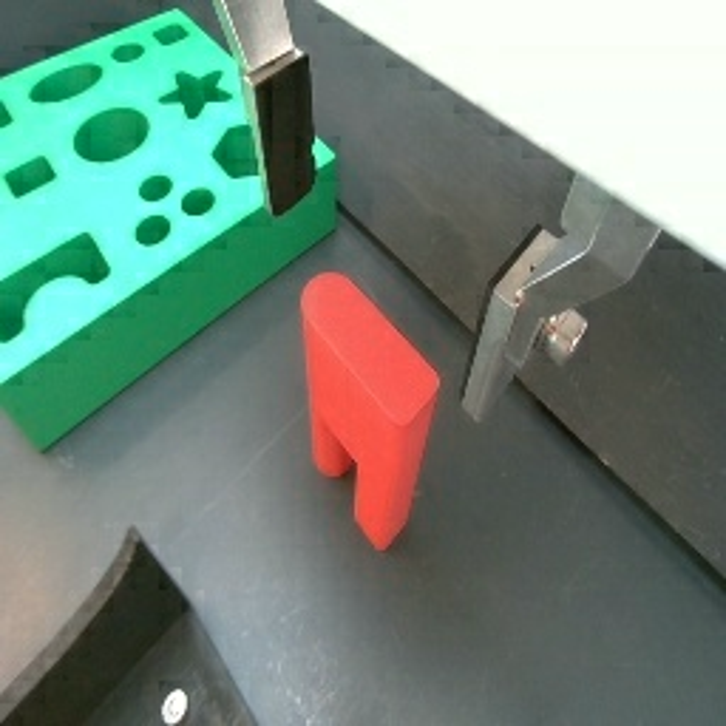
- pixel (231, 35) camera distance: 12.8 centimeters
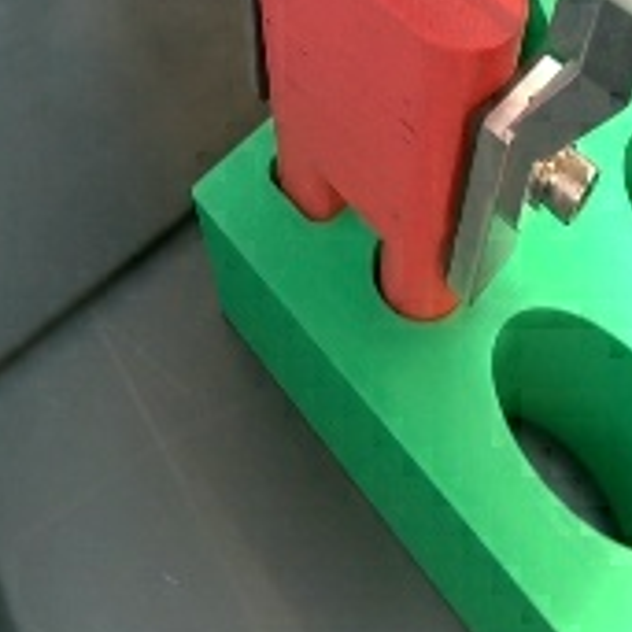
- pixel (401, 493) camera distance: 15.4 centimeters
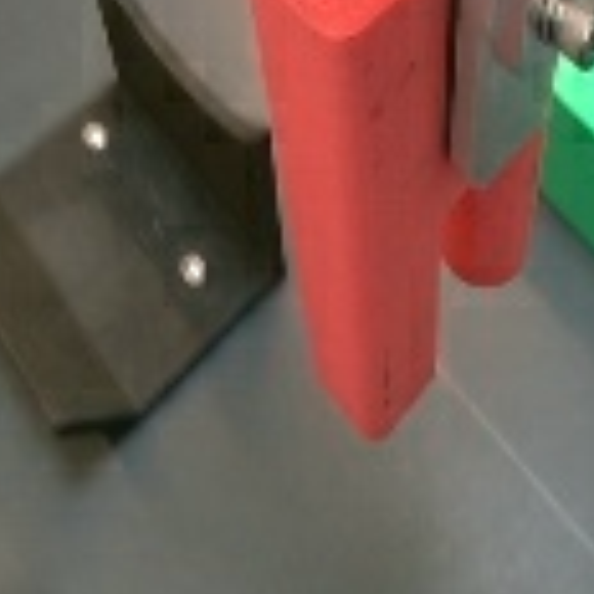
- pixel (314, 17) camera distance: 11.0 centimeters
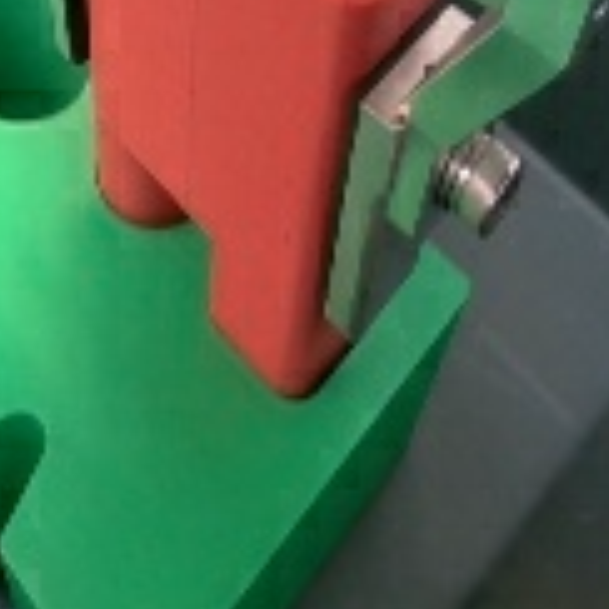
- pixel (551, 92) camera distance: 25.6 centimeters
